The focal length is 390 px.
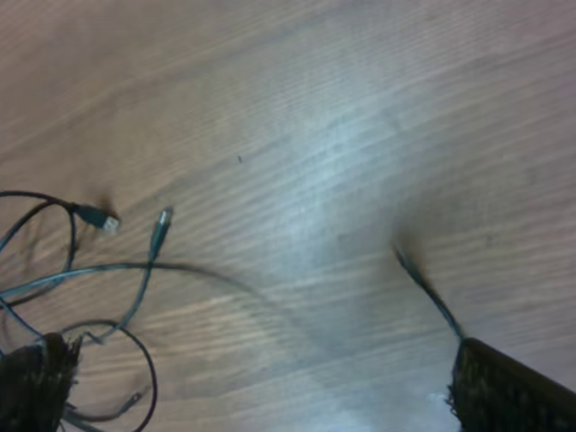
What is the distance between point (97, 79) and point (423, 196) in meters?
0.325

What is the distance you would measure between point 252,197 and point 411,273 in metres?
0.150

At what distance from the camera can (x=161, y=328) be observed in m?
0.382

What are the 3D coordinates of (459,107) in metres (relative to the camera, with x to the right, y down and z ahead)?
(0.134, -0.085, 0.310)

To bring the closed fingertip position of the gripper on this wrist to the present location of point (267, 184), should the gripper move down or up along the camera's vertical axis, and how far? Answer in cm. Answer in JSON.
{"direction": "up", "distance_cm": 6.3}

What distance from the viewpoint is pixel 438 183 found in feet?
1.043

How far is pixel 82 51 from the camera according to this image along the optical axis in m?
0.376

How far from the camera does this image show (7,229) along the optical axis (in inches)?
16.22

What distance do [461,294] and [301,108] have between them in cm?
20.3

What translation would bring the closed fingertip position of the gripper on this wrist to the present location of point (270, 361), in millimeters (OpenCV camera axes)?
(-11, 101, 266)

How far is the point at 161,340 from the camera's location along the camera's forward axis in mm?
383

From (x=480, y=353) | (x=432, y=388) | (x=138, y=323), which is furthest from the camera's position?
(x=138, y=323)

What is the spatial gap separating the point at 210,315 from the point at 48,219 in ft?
0.671

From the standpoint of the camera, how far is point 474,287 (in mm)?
319

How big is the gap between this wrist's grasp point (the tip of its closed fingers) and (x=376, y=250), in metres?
0.250

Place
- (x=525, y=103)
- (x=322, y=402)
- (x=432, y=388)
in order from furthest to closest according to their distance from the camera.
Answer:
1. (x=322, y=402)
2. (x=432, y=388)
3. (x=525, y=103)

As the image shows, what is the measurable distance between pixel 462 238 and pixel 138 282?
30.0 centimetres

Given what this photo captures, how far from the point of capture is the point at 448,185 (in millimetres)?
317

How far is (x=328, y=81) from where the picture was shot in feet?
1.081

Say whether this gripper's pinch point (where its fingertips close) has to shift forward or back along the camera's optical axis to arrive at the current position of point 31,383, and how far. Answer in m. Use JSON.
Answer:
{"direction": "back", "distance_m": 0.019}

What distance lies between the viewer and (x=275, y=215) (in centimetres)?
34.8

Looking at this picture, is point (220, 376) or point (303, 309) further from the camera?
point (220, 376)

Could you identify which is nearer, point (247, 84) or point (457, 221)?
point (457, 221)

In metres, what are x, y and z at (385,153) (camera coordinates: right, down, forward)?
(0.080, -0.052, 0.324)

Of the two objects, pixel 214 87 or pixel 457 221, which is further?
pixel 214 87

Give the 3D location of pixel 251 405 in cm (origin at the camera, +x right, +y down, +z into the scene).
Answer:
(-3.5, 18.0, 36.8)

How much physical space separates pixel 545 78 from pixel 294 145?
0.196 m
